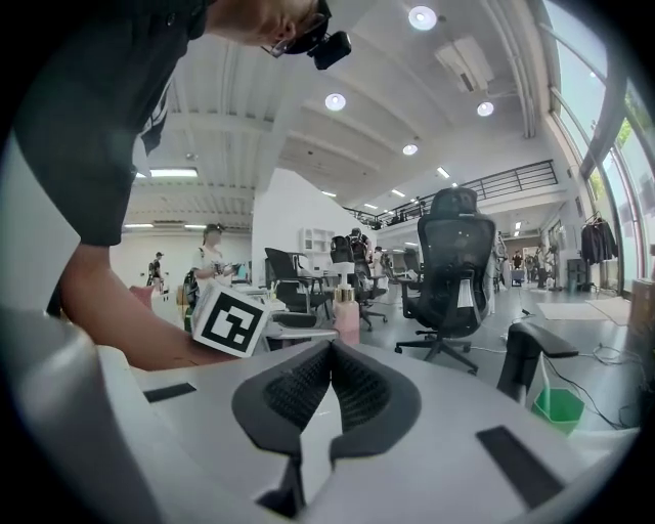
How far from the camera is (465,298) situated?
0.67 meters

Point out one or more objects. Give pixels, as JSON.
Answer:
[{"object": "bottle", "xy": [347, 312]}]
